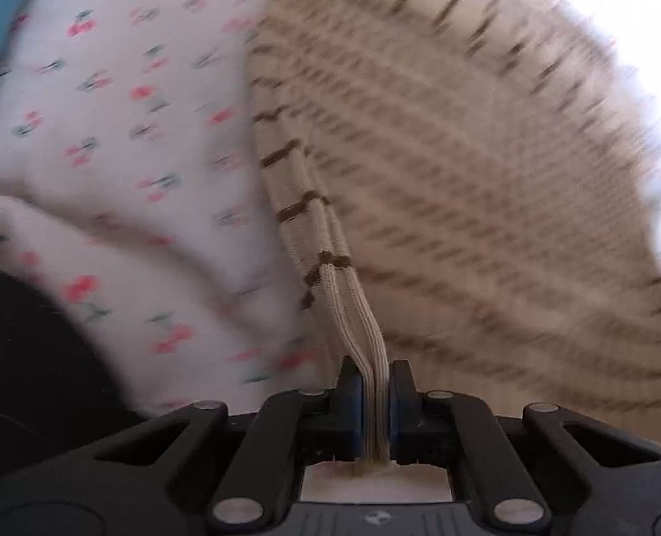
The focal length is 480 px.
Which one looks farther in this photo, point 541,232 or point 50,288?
point 541,232

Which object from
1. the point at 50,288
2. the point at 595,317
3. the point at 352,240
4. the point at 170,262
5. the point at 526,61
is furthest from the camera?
the point at 526,61

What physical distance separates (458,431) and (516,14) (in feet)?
1.315

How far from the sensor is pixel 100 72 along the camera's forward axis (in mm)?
208

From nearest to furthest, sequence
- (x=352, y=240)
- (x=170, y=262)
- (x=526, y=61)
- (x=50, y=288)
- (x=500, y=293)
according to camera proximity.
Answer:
(x=50, y=288), (x=170, y=262), (x=352, y=240), (x=500, y=293), (x=526, y=61)

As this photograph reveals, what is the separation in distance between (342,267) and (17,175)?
0.158 m

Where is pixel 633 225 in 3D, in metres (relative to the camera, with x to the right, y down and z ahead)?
(0.257, -0.036, 0.348)

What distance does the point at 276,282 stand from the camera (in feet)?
0.655

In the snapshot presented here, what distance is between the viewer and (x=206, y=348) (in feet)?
0.597

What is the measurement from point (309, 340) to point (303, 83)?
0.141m

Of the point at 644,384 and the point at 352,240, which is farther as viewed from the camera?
the point at 644,384

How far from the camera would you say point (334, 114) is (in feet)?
0.821

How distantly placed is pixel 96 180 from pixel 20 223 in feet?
0.130

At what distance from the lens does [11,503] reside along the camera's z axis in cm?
5.4

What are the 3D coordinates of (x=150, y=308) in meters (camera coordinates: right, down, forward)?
(-0.070, 0.016, 0.178)

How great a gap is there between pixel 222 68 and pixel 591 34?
444 mm

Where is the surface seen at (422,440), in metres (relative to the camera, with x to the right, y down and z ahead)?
(0.019, 0.037, 0.096)

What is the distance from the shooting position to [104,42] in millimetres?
215

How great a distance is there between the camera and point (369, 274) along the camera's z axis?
0.219 m

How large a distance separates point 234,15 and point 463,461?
10.60 inches

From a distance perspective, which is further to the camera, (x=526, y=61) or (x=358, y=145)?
(x=526, y=61)

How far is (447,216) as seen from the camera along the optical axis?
0.257 metres

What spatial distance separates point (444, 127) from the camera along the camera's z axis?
285 millimetres
